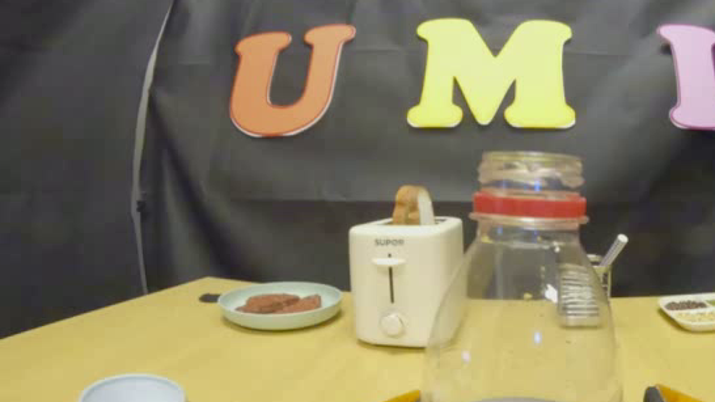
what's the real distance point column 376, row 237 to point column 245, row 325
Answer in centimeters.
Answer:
About 24 centimeters.
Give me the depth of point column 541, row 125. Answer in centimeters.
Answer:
About 78 centimeters.
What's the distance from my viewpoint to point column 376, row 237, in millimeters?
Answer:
About 490 millimeters.
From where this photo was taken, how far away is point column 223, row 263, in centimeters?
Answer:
About 100 centimeters.
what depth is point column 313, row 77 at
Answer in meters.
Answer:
About 0.95 meters.
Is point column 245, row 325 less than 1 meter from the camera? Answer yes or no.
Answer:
Yes.
